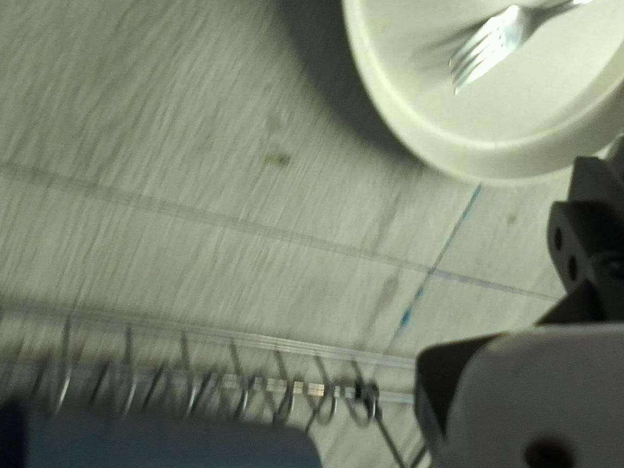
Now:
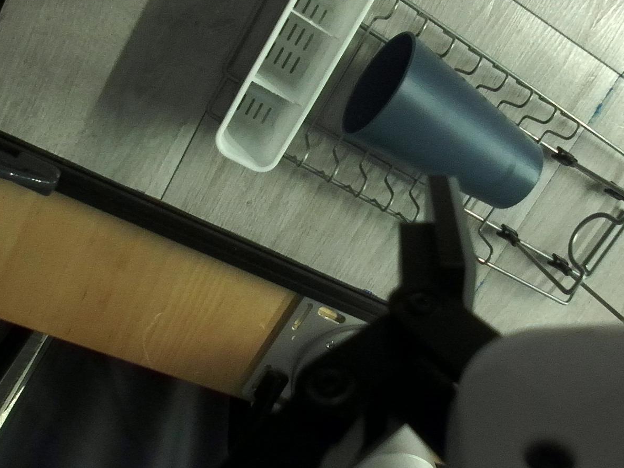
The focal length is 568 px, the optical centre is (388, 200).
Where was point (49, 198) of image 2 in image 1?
out of view
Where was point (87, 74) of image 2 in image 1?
out of view
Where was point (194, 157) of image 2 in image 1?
out of view
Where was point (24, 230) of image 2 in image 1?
out of view
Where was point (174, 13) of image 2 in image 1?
out of view
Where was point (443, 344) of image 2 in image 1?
on the gripper
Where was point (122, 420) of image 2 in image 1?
out of view
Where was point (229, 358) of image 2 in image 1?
out of view
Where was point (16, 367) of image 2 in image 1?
out of view
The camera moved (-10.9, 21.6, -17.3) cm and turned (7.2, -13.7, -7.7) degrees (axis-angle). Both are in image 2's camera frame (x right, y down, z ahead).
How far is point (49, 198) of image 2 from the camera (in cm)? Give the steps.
In image 1: out of view, so can't triangulate
Depth by eye ≈ 46.0 cm
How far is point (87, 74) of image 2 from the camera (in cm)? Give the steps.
In image 1: out of view, so can't triangulate
Depth by eye ≈ 43.3 cm
